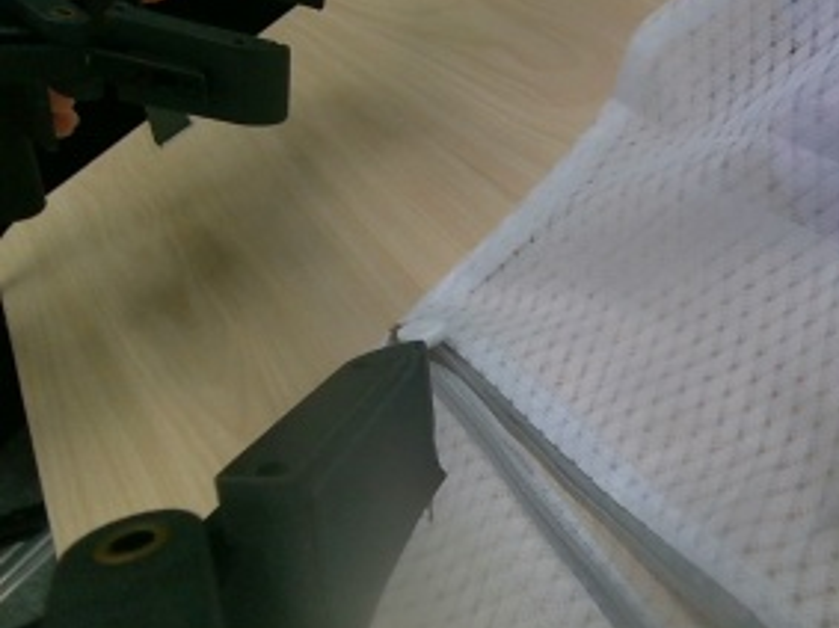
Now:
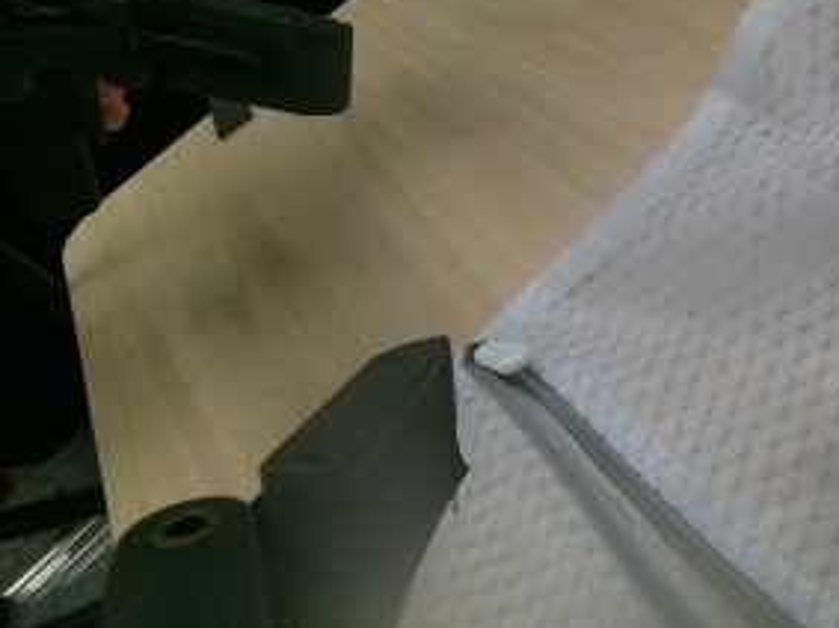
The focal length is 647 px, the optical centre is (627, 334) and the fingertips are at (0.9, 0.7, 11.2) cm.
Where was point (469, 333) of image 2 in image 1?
[394, 317]
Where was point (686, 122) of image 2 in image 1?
[589, 129]
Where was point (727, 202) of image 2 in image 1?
[620, 196]
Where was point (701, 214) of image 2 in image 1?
[597, 207]
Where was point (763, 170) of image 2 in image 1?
[649, 168]
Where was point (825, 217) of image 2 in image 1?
[696, 206]
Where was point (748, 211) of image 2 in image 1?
[635, 203]
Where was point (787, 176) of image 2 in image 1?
[666, 172]
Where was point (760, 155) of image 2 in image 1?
[649, 156]
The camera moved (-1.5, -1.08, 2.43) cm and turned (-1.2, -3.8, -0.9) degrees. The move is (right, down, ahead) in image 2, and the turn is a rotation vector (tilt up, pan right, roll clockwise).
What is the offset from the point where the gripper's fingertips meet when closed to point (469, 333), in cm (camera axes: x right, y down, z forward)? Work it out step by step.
In image 1: (394, 317)
Lens distortion: small
Without the rotation = (394, 317) rotated by (1.2, 3.8, 0.9) degrees = (442, 301)
Parallax in y = 301 - 333 = -32 px
Pixels from centre = 301 - 334 = -33 px
Depth = (focal length * move down - pixels from centre * move ahead) / parallax = (647 * (-1.08) - (-33) * 2.43) / (-32) = (-698.76 - (-80.19)) / (-32) = -618.57 / (-32) = 19.3 cm
Right of the camera = (x - centre x) * depth / focal length = (469 - 627) * 19.3 / 647 = -4.7 cm
Down from the camera = (y - centre y) * depth / focal length = (333 - 334) * 19.3 / 647 = 0.0 cm
From the fingertips = (right, down, depth) - fingertips = (-4.7, 0.0, 19.3) - (0.9, 0.7, 11.2) = (-5.6, -0.7, 8.1) cm
Between the fingers? no
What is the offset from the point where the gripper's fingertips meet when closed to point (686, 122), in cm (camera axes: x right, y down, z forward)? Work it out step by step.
In image 1: (589, 129)
Lens distortion: small
Without the rotation = (589, 129) rotated by (1.2, 3.8, 0.9) degrees = (635, 114)
Parallax in x = 635 - 686 = -51 px
Pixels from centre = 635 - 627 = 8 px
Depth = (focal length * move right - pixels from centre * move ahead) / parallax = (647 * (-1.5) - 8 * 2.43) / (-51) = (-970.5 - 19.44) / (-51) = -989.94 / (-51) = 19.4 cm
Right of the camera = (x - centre x) * depth / focal length = (686 - 627) * 19.4 / 647 = 1.8 cm
Down from the camera = (y - centre y) * depth / focal length = (122 - 334) * 19.4 / 647 = -6.4 cm
From the fingertips = (right, down, depth) - fingertips = (1.8, -6.4, 19.4) - (0.9, 0.7, 11.2) = (0.9, -7.1, 8.2) cm
Between the fingers? no
